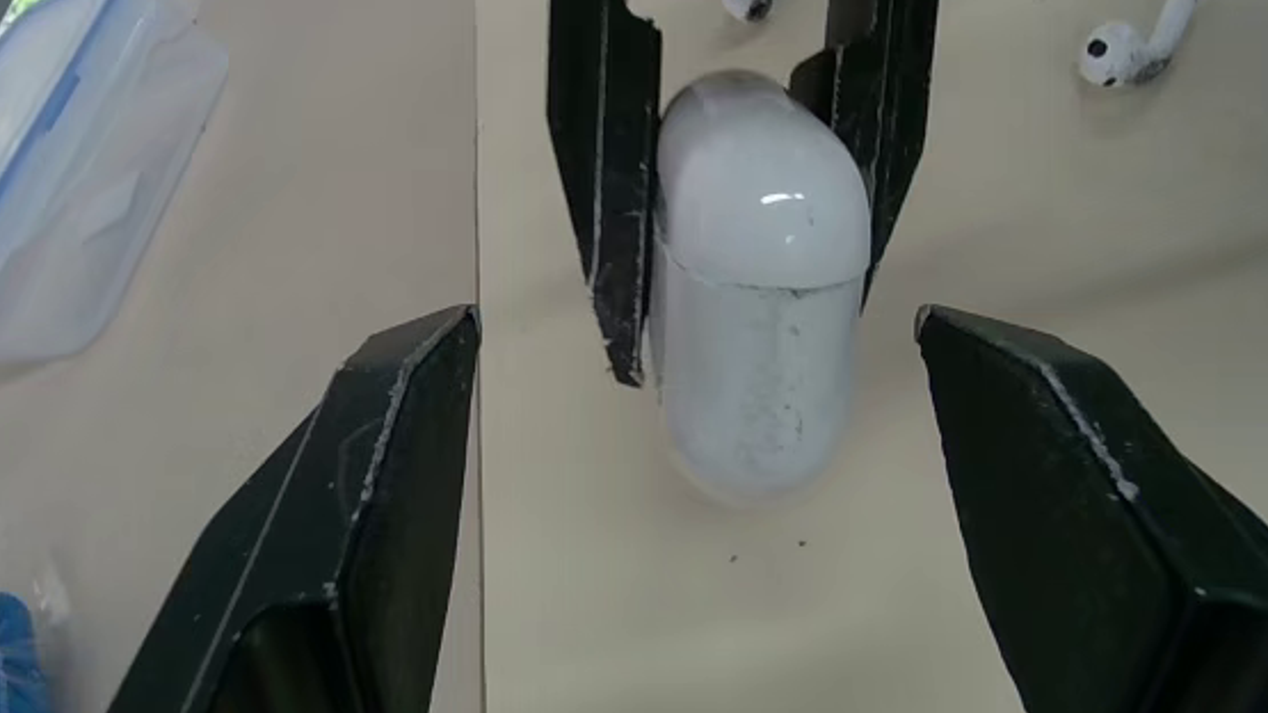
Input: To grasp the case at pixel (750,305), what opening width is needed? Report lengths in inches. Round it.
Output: A gripper closing on the case at pixel (750,305) needs an opening of about 1 inch.
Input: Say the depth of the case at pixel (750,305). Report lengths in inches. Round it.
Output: From the viewpoint of this photo, the case at pixel (750,305) is 4 inches away.
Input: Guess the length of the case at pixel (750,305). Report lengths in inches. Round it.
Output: At its longest, the case at pixel (750,305) measures roughly 2 inches.
